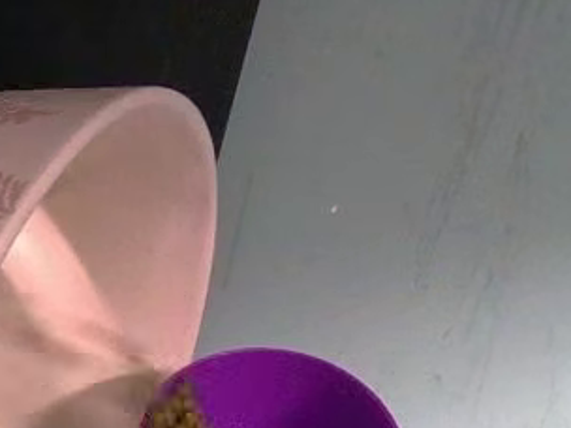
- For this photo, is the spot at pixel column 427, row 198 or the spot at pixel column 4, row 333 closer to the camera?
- Looks like the spot at pixel column 4, row 333.
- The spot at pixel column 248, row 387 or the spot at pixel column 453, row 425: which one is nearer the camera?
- The spot at pixel column 248, row 387 is closest.
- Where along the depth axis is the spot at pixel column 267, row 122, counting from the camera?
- Estimated at 758 mm.
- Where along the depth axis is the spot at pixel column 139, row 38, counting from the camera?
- It's 311 mm away.
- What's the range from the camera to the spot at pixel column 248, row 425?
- Depth: 167 mm.
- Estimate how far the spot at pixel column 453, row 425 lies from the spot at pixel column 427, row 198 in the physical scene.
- The distance is about 217 mm.
